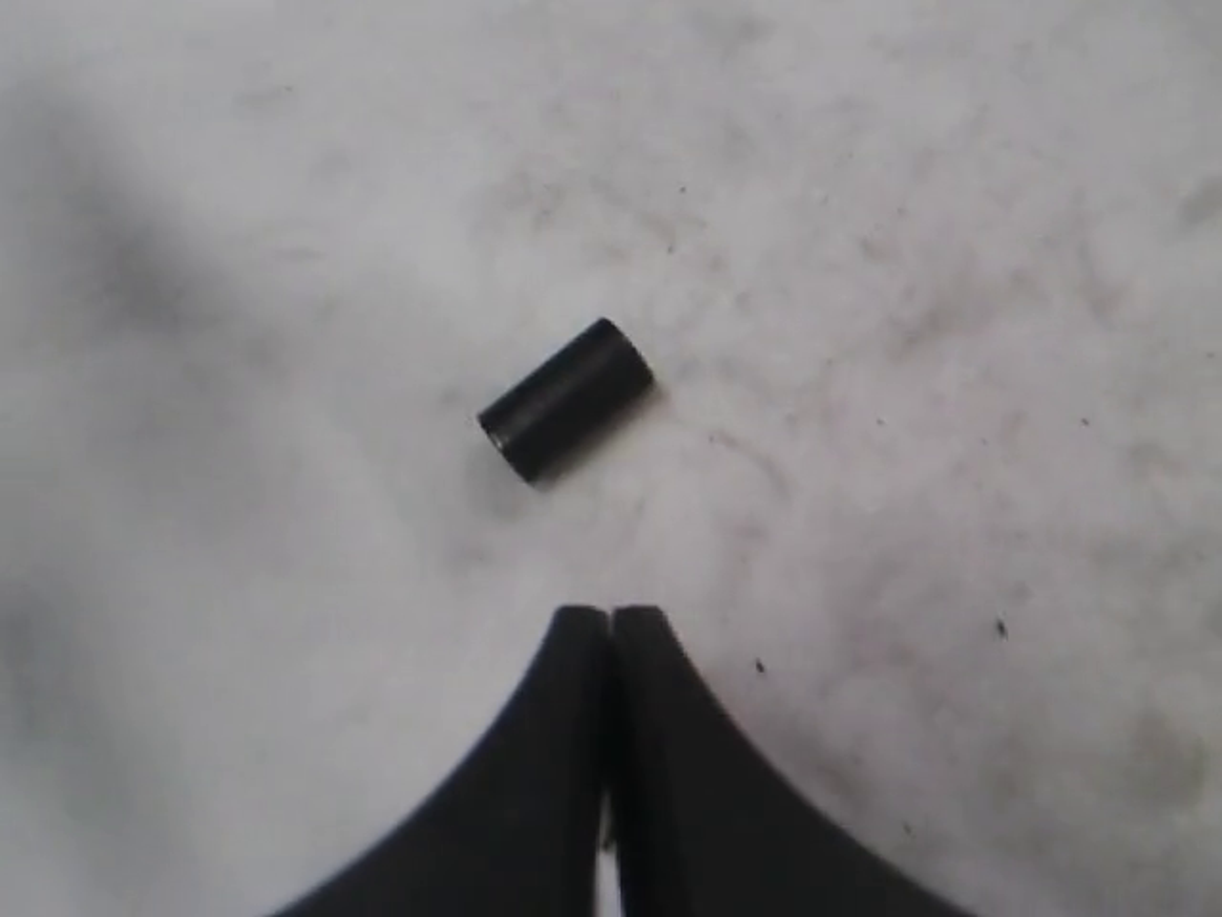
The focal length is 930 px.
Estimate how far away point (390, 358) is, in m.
0.21
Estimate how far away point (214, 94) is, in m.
0.22
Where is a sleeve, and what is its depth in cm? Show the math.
Pixel: (566, 398)
Edges: (504, 455), (636, 349)
Apparent size = sqrt((636 - 504)^2 + (455 - 349)^2) = 169 px
Actual size: about 3.4 cm
Depth = focal length * actual size / apparent size = 930 * 3.4 / 169 = 18.7 cm
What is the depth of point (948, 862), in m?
0.18
